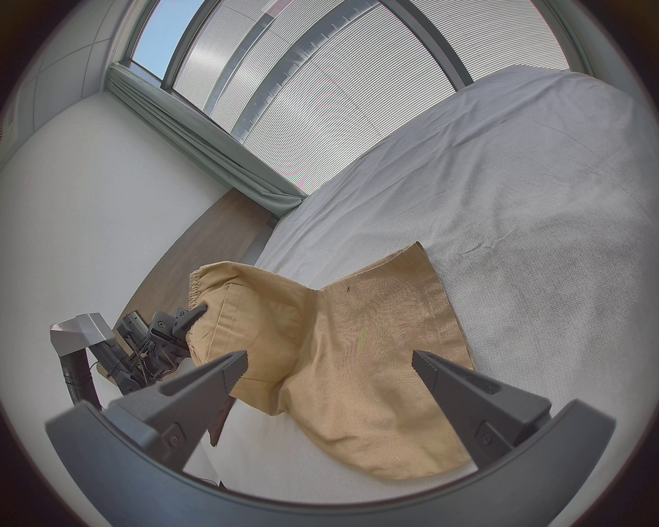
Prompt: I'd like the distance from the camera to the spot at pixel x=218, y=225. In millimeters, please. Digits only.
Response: 1079

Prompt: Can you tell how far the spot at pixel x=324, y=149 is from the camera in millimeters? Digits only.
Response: 1068

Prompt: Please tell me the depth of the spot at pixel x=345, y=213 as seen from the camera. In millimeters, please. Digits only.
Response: 533

